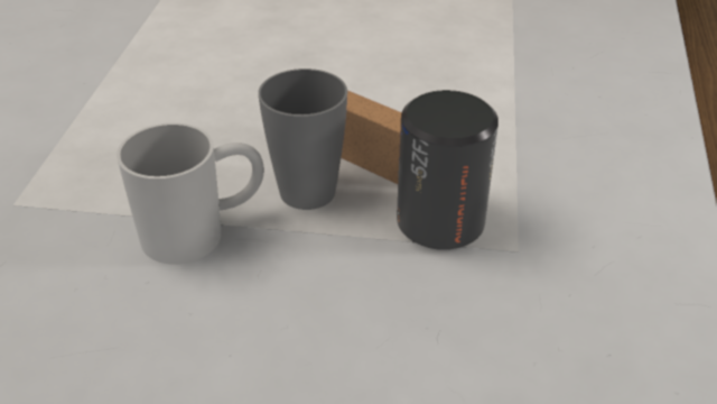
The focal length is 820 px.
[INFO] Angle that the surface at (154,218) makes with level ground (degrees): 88 degrees
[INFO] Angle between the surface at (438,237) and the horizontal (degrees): 90 degrees
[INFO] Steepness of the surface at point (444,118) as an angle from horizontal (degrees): 0 degrees
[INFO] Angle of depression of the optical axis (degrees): 39 degrees
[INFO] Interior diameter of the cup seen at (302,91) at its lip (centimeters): 6.8 cm
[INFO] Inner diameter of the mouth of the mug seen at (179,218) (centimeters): 6.7 cm
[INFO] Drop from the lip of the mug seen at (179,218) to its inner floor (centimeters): 8.5 cm
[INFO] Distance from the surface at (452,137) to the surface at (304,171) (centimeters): 13.6 cm
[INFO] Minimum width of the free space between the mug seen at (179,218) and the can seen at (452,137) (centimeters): 11.0 cm
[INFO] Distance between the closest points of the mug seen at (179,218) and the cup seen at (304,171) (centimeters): 1.1 cm
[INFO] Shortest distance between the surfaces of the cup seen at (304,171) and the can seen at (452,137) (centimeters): 4.8 cm
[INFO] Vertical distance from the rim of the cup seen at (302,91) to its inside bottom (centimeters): 9.8 cm
